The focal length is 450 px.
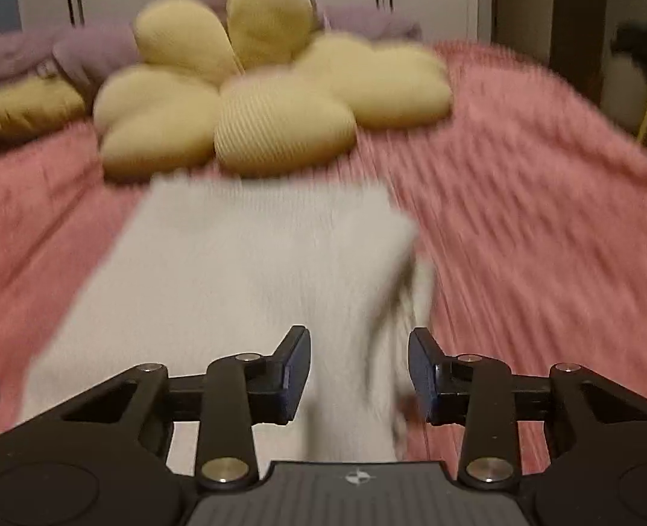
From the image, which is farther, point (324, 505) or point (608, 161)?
point (608, 161)

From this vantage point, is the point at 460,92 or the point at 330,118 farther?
the point at 460,92

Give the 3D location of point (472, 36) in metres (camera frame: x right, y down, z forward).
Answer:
(0.692, -1.063, 1.845)

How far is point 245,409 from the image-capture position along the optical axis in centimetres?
7.7

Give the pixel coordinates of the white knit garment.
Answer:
[244, 270]

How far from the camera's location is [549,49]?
10.448 feet

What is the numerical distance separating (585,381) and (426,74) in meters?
0.514

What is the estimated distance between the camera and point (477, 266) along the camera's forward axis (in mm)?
285

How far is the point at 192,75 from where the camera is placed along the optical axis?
2.034ft

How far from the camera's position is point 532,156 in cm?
40.9

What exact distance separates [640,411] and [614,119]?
236.6 centimetres

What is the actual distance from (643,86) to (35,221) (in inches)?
87.62

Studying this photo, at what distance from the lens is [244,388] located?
0.085 meters

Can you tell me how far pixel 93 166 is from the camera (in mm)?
532

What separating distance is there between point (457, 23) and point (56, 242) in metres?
2.002

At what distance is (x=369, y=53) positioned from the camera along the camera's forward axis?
59.9cm

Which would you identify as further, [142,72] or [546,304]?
[142,72]

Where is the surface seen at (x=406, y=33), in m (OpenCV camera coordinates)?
(0.211, -0.597, 1.052)
